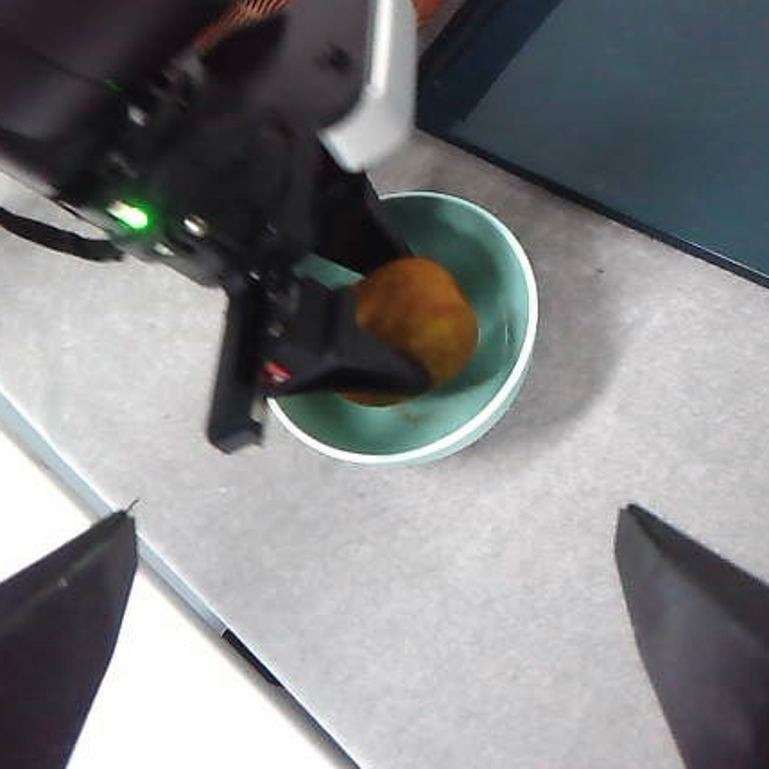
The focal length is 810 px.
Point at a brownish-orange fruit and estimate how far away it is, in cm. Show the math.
Location: (416, 307)
Edges: (374, 272), (471, 354)
Span in the image = √((471 - 374)² + (354 - 272)²) = 127 px
True span ≈ 5.1 cm
Distance from the camera = focal length · true span / span in the image = 810 · 5.1 / 127 = 32.5 cm
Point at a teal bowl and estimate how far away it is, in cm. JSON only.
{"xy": [447, 230], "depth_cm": 34.4}
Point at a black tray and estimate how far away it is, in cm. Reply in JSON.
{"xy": [723, 90], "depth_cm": 37.7}
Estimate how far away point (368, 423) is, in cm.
35.6
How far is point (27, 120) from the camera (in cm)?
19.9
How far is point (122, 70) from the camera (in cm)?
19.4
